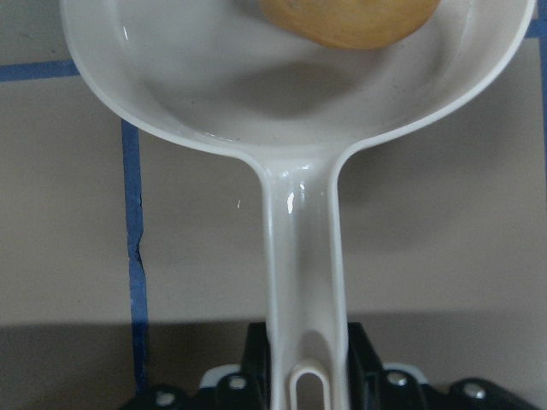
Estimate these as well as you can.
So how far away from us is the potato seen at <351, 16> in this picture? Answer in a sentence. The distance from the camera to the potato seen at <351, 16> is 18.9 cm.
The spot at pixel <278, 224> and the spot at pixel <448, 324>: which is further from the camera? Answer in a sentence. Of the spot at pixel <278, 224> and the spot at pixel <448, 324>, the camera is farther from the spot at pixel <448, 324>.
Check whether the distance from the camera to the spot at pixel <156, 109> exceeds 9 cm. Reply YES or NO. YES
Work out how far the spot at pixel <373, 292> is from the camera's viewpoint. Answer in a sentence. The spot at pixel <373, 292> lies at roughly 22.8 cm from the camera.
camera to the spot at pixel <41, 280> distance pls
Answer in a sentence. In this image, the depth of the spot at pixel <41, 280> is roughly 24.5 cm.
